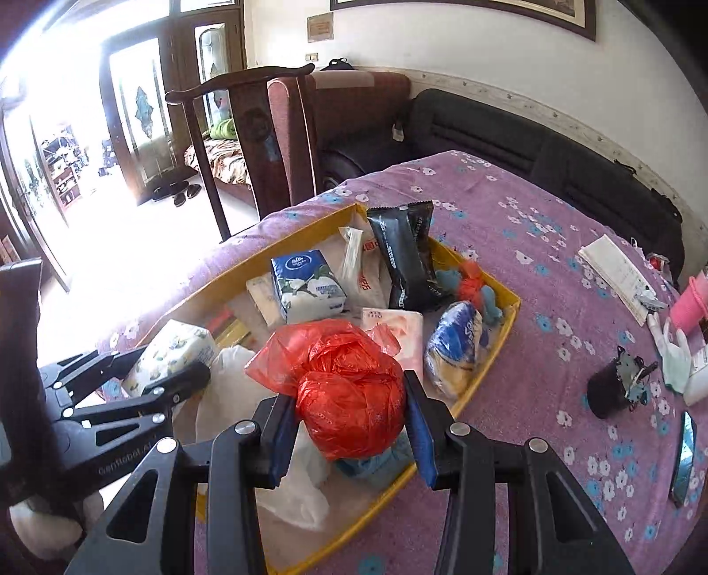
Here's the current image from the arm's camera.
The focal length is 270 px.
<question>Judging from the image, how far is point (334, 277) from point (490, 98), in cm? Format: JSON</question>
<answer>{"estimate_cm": 170.8}</answer>
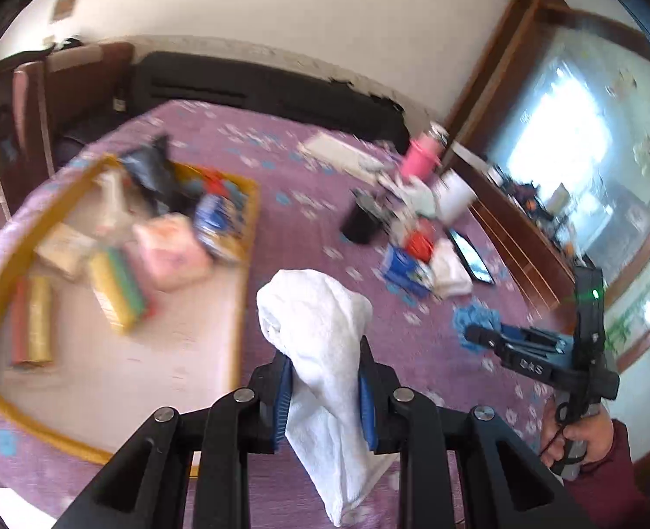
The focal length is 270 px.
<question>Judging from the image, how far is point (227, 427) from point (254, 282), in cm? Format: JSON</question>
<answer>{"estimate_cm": 20.8}</answer>
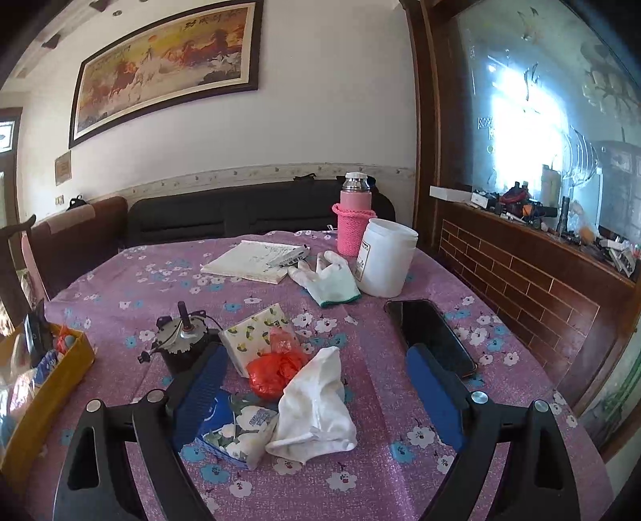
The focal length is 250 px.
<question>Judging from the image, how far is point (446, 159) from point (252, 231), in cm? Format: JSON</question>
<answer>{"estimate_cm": 123.5}</answer>
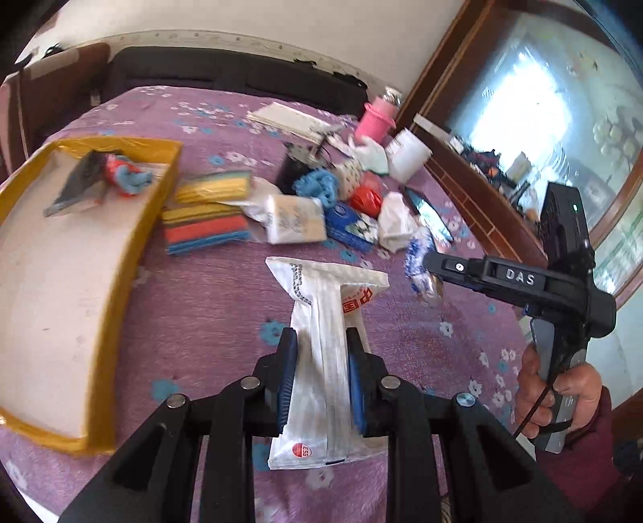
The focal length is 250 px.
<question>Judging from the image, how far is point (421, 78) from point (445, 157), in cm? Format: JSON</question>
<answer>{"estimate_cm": 76.4}</answer>
